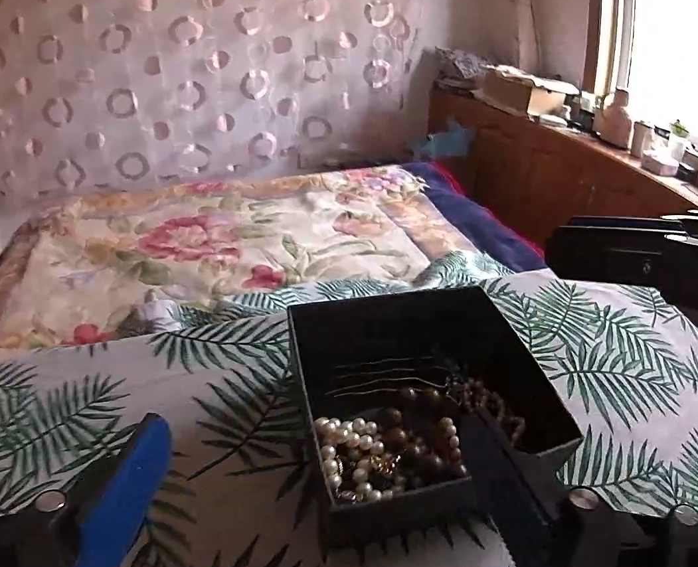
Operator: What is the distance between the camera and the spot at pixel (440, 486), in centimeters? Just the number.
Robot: 14.5
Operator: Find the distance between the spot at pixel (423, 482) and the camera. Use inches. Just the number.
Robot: 7.4
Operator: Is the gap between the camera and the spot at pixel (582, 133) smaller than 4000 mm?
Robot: Yep.
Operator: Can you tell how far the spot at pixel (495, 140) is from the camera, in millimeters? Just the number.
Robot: 1719
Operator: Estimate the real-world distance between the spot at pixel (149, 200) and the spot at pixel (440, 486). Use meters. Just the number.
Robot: 1.270
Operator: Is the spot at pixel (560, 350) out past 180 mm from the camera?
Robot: Yep.
